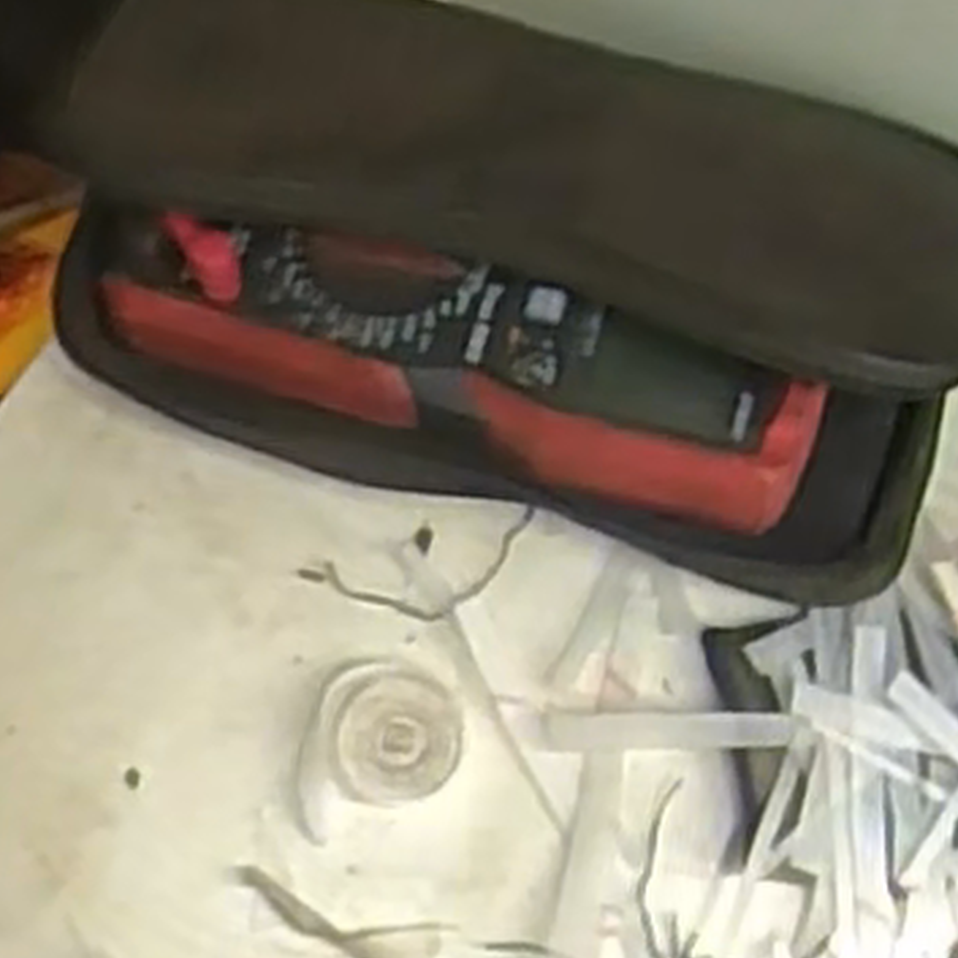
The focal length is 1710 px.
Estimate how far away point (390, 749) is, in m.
0.425
